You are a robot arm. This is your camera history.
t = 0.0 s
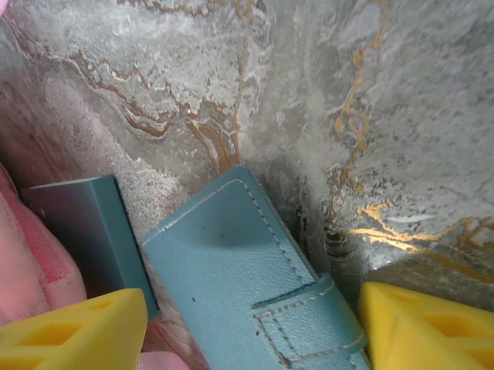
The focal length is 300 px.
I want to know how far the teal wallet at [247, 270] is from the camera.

3.5 inches

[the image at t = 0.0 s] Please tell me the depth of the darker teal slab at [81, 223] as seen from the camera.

7.3 inches

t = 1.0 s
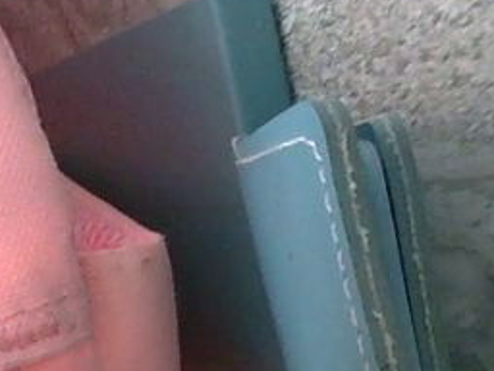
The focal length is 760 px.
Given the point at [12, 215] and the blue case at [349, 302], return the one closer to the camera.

The blue case at [349, 302]

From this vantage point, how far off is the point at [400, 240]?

3.1 inches

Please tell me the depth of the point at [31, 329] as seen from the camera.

4.5 inches

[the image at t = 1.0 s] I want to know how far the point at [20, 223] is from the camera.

4.6 inches

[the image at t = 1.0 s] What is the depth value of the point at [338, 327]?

3.2 inches

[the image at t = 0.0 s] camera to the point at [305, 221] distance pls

3.9 inches

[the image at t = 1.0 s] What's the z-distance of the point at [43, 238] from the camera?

4.6 inches

